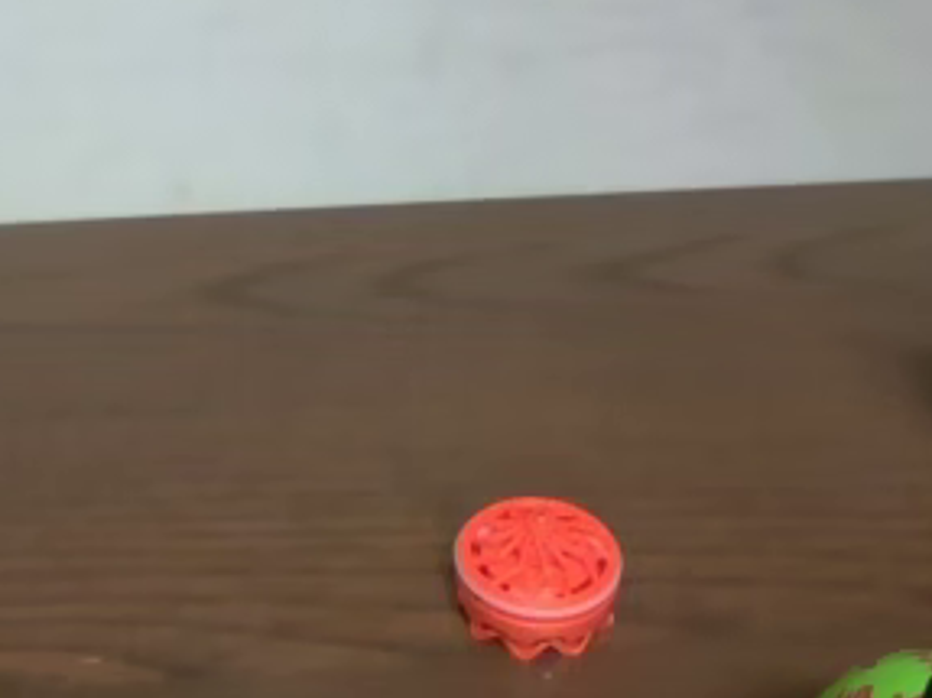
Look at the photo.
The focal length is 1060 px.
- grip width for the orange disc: 50 mm
